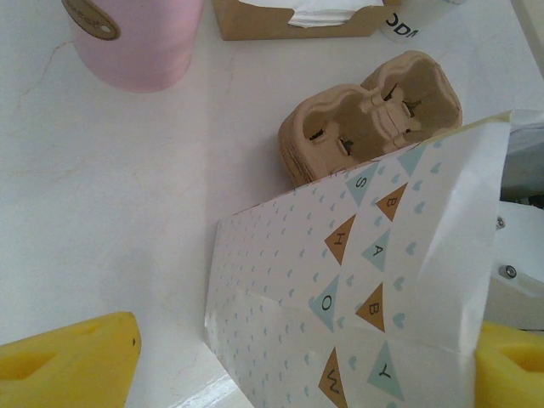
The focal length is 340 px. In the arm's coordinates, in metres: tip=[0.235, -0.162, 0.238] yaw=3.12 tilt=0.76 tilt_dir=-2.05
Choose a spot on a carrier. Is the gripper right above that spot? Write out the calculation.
Carrier: pixel (370, 110)
Where the gripper would land: (181, 293)
Gap right in the image ≈ 0.161 m
Gap up in the image ≈ 0.171 m
Image right, in the arm's axes = (cos(yaw), sin(yaw)) = (cos(3.12), sin(3.12)) = (-1.000, 0.022)
Image up, in the arm's axes = (-sin(yaw), cos(yaw)) = (-0.022, -1.000)
Move = gap right × image right + gap up × image up = 0.161 × (-1.000, 0.022) + 0.171 × (-0.022, -1.000) = (-0.165, -0.167) m
Target = tip + move = (0.235, -0.162) + (-0.165, -0.167) = (0.070, -0.329) m
Distance to move = √((-0.165)² + (-0.167)²) = 0.235 m
Lined up (within 0.02 m)? 0.235 ≥ 0.02, so no
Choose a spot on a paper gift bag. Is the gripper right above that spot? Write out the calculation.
Paper gift bag: pixel (358, 289)
Where the gripper would land: (181, 293)
Gap right in the image ≈ 0.024 m
Gap up in the image ≈ 0.011 m
Image right, in the arm's axes = (cos(yaw), sin(yaw)) = (cos(3.12), sin(3.12)) = (-1.000, 0.022)
Image up, in the arm's axes = (-sin(yaw), cos(yaw)) = (-0.022, -1.000)
Move = gap right × image right + gap up × image up = 0.024 × (-1.000, 0.022) + 0.011 × (-0.022, -1.000) = (-0.024, -0.010) m
Target = tip + move = (0.235, -0.162) + (-0.024, -0.010) = (0.211, -0.172) m
Distance to move = √((-0.024)² + (-0.010)²) = 0.026 m
Lined up (within 0.02 m)? 0.026 ≥ 0.02, so no
